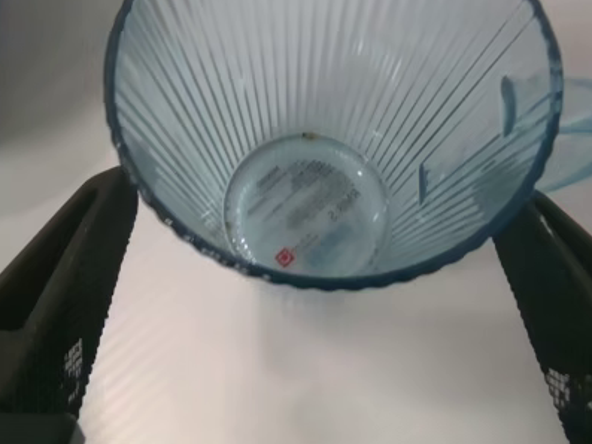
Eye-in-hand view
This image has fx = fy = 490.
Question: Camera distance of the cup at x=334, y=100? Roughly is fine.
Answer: About 15cm.

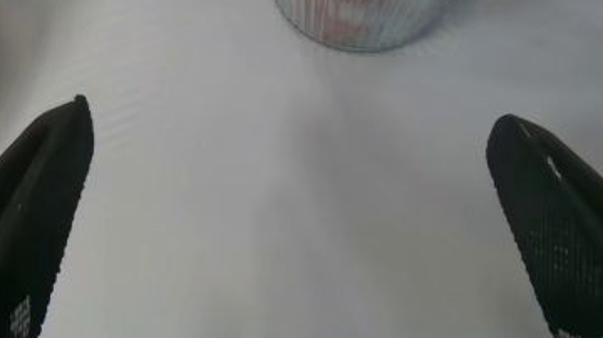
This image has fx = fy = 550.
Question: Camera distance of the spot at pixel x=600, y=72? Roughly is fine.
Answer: About 21cm.

